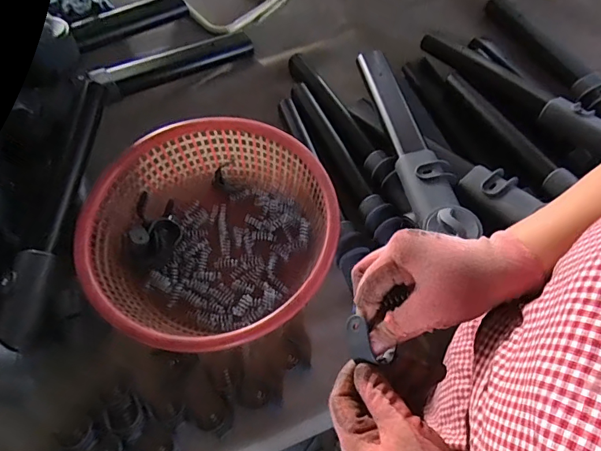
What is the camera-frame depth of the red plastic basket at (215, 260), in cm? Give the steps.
Edges: (73, 237), (339, 237)
Physical size across the view ≈ 33.9 cm
Apparent size = 339 - 73 = 266 px
Focal length ≈ 440 px
Depth = focal length * physical size / apparent size = 440 * 33.9 / 266 = 56.1 cm
